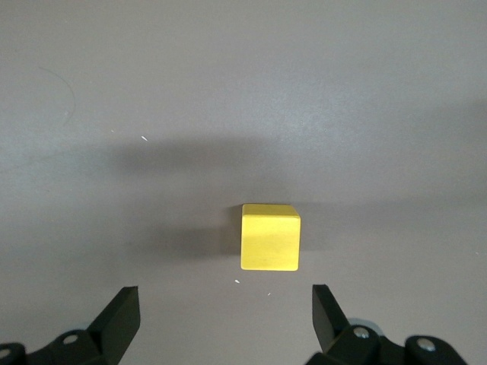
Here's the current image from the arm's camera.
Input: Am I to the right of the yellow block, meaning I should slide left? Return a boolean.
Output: False
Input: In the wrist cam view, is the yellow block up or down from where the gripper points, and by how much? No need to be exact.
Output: 13 mm up
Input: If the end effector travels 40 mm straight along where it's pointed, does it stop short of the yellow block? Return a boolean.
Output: True
